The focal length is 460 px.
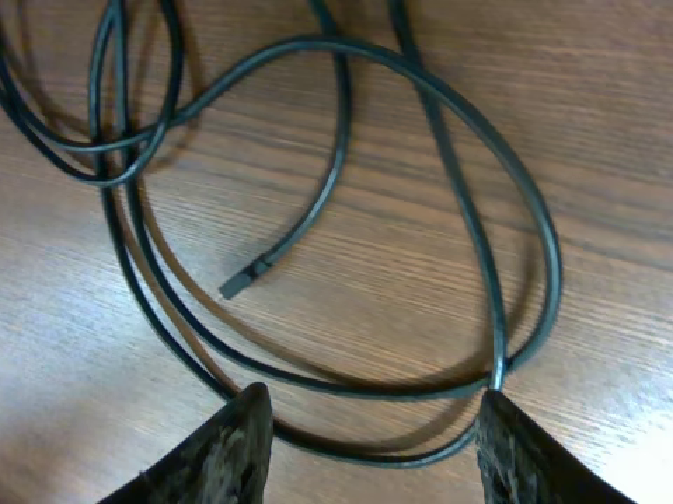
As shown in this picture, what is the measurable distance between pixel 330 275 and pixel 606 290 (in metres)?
0.12

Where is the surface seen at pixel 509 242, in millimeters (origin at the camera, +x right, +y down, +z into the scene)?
(68, -4, 174)

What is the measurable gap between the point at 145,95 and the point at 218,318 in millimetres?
120

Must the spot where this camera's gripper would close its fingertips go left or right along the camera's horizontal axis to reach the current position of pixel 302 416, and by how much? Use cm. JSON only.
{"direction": "left", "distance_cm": 2.6}

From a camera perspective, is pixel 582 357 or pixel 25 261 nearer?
pixel 582 357

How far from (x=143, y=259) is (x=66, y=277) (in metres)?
0.07

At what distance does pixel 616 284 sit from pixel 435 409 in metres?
0.10

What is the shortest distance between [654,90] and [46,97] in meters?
0.30

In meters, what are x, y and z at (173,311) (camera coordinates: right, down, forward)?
(-0.090, 0.033, 0.263)

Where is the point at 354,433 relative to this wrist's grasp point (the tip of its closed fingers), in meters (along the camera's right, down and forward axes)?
(0.001, 0.056, 0.133)

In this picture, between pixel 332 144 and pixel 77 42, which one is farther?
pixel 77 42

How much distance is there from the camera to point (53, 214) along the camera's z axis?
0.29 meters

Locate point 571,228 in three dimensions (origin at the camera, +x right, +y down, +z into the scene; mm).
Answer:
(88, -9, 163)

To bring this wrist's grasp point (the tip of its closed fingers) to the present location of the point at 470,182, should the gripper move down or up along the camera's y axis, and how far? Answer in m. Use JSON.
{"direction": "up", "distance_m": 0.062}

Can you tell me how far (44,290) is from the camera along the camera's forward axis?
1.013 feet

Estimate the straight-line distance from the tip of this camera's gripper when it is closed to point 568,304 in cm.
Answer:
11.2

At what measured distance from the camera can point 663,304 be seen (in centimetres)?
15.5

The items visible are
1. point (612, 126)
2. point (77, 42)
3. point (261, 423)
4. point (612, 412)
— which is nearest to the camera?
point (261, 423)

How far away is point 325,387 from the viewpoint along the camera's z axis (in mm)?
227

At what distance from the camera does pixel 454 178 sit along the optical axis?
0.18 m

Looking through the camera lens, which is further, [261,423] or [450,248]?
[450,248]

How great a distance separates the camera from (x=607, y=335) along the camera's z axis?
165 millimetres

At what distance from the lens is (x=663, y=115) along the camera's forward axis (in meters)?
0.14

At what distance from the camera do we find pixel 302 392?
23.6 cm

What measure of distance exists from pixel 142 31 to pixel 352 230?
144mm

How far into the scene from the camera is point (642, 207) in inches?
5.96

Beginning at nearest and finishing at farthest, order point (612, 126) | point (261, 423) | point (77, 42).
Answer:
point (261, 423) → point (612, 126) → point (77, 42)
